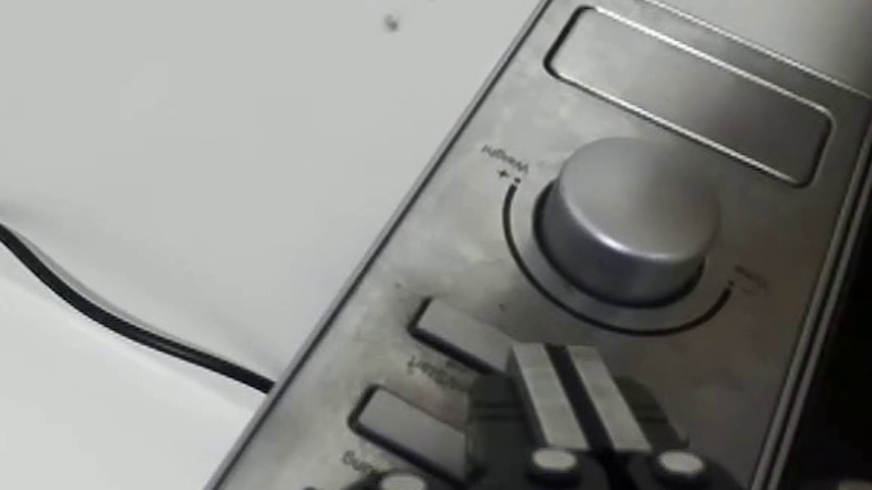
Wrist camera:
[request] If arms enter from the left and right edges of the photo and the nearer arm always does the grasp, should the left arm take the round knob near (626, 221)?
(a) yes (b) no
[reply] b
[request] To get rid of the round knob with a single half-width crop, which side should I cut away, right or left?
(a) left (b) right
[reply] b
